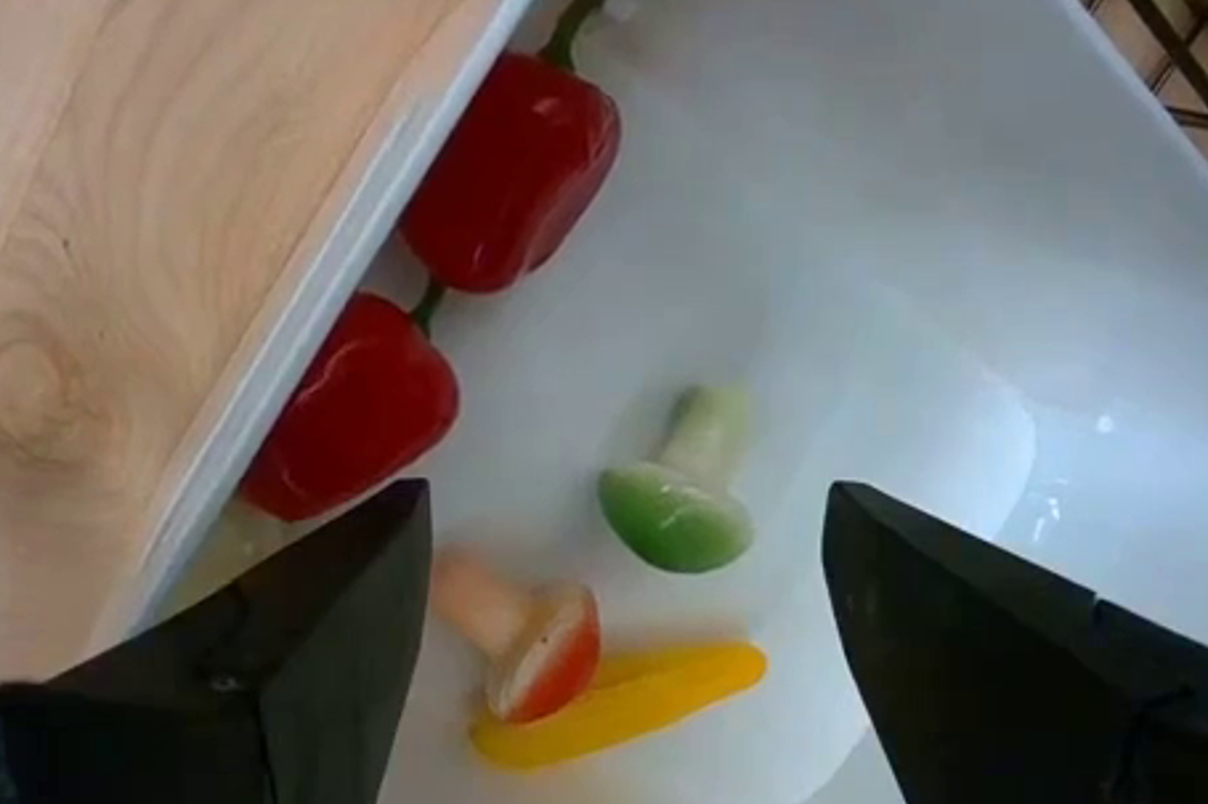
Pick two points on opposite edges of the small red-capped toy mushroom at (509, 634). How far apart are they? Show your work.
True span ≈ 2.4 cm
Endpoints: (488, 707), (522, 590)
Apparent span = √((522 − 488)² + (707 − 590)²) = 122 px
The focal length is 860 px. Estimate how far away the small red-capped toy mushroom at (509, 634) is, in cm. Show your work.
Depth = focal length × true span ÷ apparent span = 860 × 2.4 ÷ 122 = 16.9 cm
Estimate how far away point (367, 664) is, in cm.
8.3
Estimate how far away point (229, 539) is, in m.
0.148
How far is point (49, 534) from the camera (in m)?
0.139
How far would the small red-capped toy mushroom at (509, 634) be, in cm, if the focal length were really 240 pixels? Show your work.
Depth = focal length × true span ÷ apparent span = 240 × 2.4 ÷ 122 = 4.7 cm
